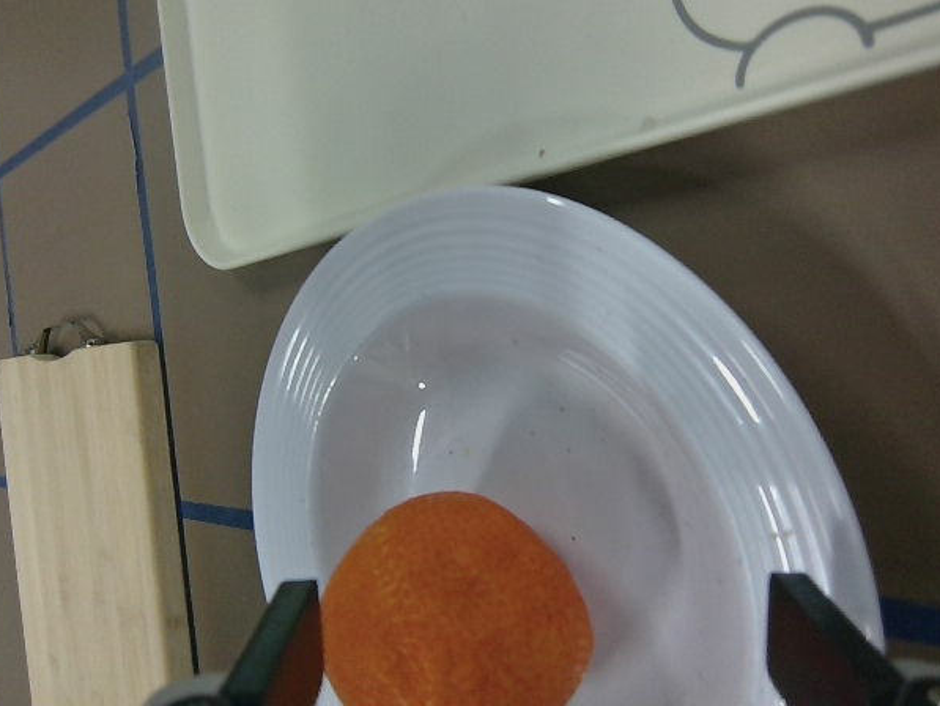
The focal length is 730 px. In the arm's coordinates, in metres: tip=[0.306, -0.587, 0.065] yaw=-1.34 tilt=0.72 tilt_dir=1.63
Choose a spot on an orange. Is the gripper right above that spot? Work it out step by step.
Orange: at (457, 596)
Going straight down, the gripper lands at: (660, 534)
Offset right in the image ≈ -0.030 m
Offset up in the image ≈ -0.009 m
Image right, in the arm's axes = (cos(yaw), sin(yaw)) = (cos(-1.34), sin(-1.34)) = (0.229, -0.973)
Image up, in the arm's axes = (-sin(yaw), cos(yaw)) = (0.973, 0.229)
Move = offset right × image right + offset up × image up = -0.030 × (0.229, -0.973) + (-0.009) × (0.973, 0.229) = (-0.016, 0.027) m
Goal = tip + move = (0.306, -0.587) + (-0.016, 0.027) = (0.290, -0.560) m
Distance to move = √((-0.016)² + 0.027²) = 0.031 m
Lined up (within 0.02 m)? 0.031 ≥ 0.02, so no
